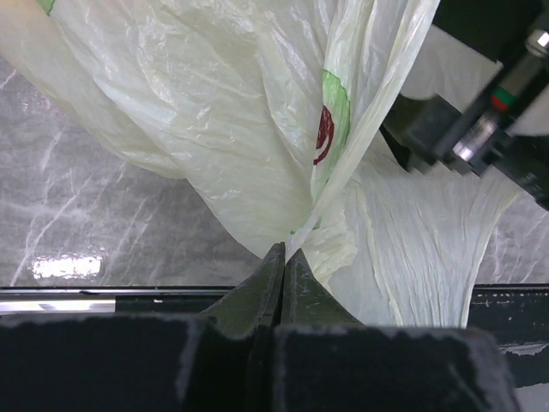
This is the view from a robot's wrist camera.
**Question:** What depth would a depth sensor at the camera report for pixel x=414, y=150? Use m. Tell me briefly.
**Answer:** The camera is 0.143 meters from pixel x=414, y=150.

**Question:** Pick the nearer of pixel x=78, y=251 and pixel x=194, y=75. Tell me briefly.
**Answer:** Pixel x=194, y=75 is closest.

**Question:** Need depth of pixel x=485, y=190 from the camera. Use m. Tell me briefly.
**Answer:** Roughly 0.317 meters.

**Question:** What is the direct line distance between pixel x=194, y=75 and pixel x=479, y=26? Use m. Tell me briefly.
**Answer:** Estimated: 0.160 meters.

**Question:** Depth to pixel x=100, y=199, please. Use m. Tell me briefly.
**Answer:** Pixel x=100, y=199 sits about 0.261 meters away.

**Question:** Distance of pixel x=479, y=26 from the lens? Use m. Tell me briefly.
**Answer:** It's about 0.186 meters away.

